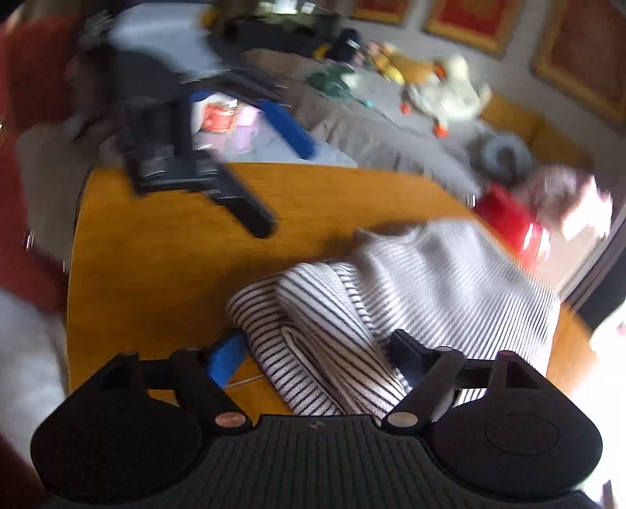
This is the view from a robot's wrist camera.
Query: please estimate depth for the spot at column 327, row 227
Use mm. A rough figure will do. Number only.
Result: 296
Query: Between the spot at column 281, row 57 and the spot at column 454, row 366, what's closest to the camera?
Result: spot at column 454, row 366
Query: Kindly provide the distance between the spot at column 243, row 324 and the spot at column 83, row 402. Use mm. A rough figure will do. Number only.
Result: 110
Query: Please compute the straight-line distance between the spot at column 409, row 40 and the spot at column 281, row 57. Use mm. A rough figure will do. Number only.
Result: 1048
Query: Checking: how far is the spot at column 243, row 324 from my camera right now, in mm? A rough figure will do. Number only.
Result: 158
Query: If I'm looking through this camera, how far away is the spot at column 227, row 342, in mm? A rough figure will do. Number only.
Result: 114
